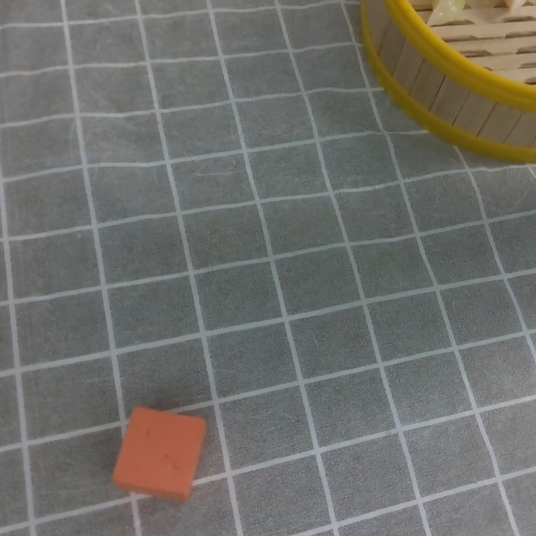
Operator: I'm wondering whether the orange block is less wide than 61 millimeters. Return a boolean.
Robot: True
Operator: Please give distance of the orange block located at (x=159, y=452) from the steamer located at (x=515, y=96). Measure in millimeters. No need to be exact.
Robot: Approximately 287 millimeters
Operator: At what distance from the camera does the steamer appear (millimeters)? No need to be exact.
Robot: Approximately 411 millimeters
Operator: Range to the orange block (millimeters)? No need to be exact.
Robot: Approximately 317 millimeters
